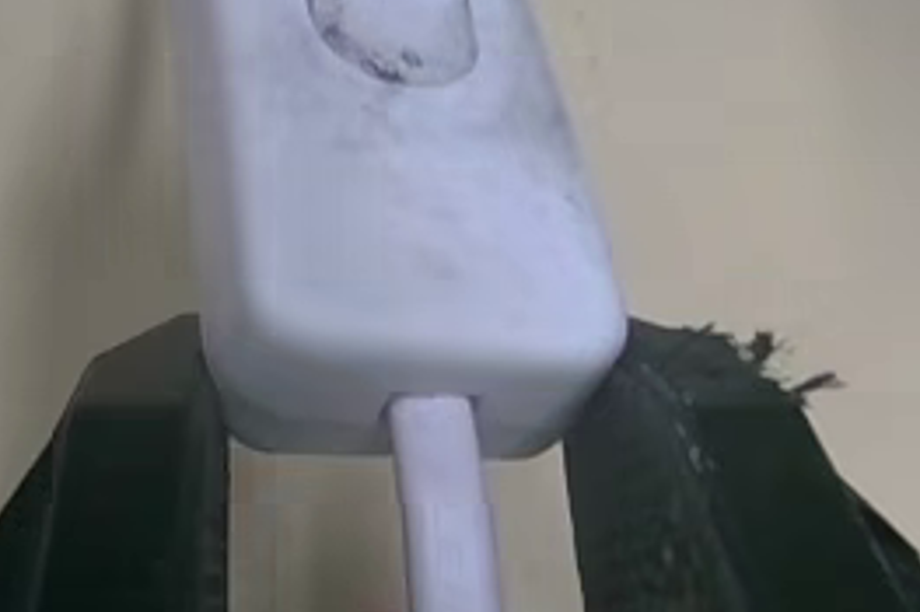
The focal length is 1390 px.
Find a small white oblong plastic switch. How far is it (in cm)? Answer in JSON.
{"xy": [397, 232], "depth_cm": 9.0}
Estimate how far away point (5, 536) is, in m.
0.075
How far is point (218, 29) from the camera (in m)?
0.098
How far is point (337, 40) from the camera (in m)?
0.099
